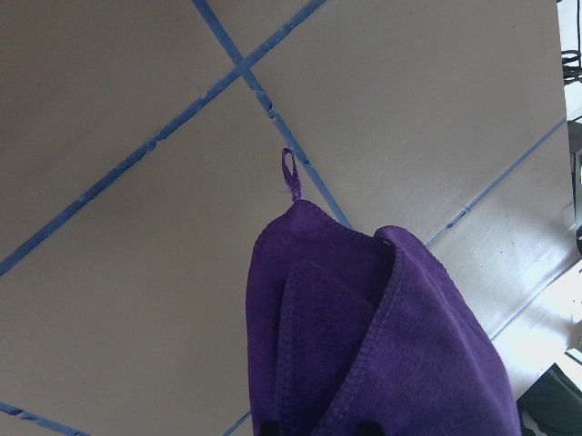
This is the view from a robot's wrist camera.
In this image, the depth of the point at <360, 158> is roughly 50.9 centimetres.
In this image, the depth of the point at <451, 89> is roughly 53.2 centimetres.
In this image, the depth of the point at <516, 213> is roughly 73.7 centimetres.
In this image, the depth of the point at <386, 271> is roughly 21.1 centimetres.
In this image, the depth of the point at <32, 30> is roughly 30.4 centimetres.
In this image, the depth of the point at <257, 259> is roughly 21.6 centimetres.
